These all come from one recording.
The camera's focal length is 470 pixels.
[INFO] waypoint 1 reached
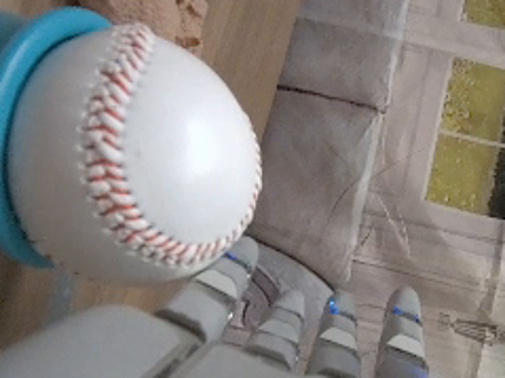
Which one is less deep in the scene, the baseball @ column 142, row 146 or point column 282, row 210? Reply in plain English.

In the comparison between the baseball @ column 142, row 146 and point column 282, row 210, the closer to the camera is the baseball @ column 142, row 146.

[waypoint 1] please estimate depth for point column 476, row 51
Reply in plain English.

Point column 476, row 51 sits 50.5 centimetres from the camera.

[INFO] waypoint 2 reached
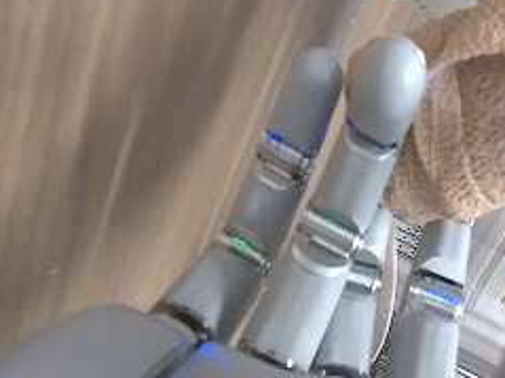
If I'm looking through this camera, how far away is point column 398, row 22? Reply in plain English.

The image puts point column 398, row 22 at a depth of 43.2 centimetres.

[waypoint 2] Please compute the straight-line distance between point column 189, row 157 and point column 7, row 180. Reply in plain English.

Straight-line distance, point column 189, row 157 to point column 7, row 180: 8.8 centimetres.

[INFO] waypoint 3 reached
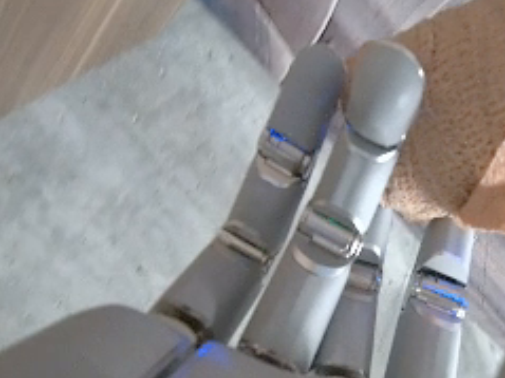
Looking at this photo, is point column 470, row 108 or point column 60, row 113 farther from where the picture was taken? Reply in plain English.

Between point column 60, row 113 and point column 470, row 108, the one that lies farther from the camera is point column 60, row 113.

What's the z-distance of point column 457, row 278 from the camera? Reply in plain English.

The depth of point column 457, row 278 is 12.3 centimetres.

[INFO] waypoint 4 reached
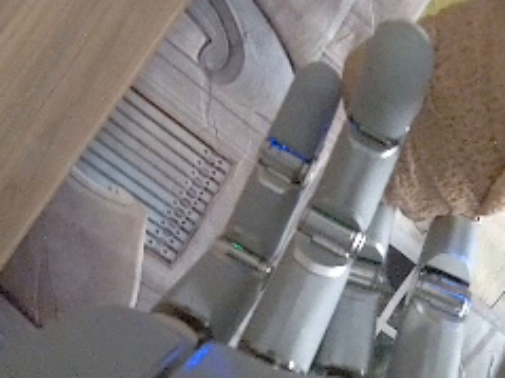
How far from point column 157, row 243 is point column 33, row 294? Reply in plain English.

Point column 157, row 243 lies at a distance from point column 33, row 294 of about 13.8 centimetres.

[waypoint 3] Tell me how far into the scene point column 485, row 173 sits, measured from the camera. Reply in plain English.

From the lens, point column 485, row 173 is about 10.8 centimetres away.

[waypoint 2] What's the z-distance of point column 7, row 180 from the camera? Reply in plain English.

Point column 7, row 180 has a depth from the camera of 15.3 centimetres.

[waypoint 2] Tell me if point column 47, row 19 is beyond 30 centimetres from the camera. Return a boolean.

False

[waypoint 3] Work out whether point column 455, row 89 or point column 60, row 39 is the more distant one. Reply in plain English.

Given point column 455, row 89 and point column 60, row 39, the farther one from the lens is point column 60, row 39.

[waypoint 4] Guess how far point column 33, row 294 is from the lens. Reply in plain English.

The range from the camera to point column 33, row 294 is 58.3 centimetres.

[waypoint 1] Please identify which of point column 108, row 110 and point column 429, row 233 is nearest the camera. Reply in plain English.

Weighing point column 108, row 110 against point column 429, row 233 for camera distance, the nearer is point column 108, row 110.

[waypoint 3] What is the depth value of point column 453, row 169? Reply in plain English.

Along the camera's viewing axis, point column 453, row 169 is 11.3 centimetres out.

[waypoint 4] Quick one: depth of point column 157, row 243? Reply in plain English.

Point column 157, row 243 appears at a camera distance of 58.9 centimetres.

